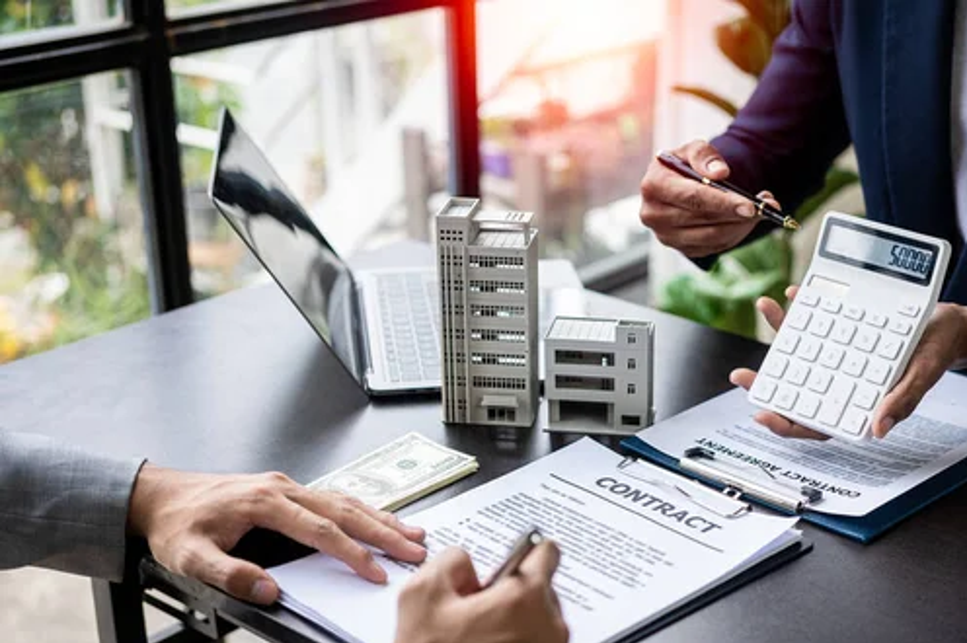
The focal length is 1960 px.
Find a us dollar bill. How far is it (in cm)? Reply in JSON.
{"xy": [398, 472], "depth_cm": 144.8}
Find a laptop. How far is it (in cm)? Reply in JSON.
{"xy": [324, 279], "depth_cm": 166.1}
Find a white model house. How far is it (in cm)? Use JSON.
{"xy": [488, 314], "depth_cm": 149.8}
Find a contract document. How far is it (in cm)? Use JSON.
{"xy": [593, 532], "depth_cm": 136.3}
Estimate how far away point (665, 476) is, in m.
1.442
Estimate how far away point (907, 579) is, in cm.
133.5
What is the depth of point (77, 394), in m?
1.589
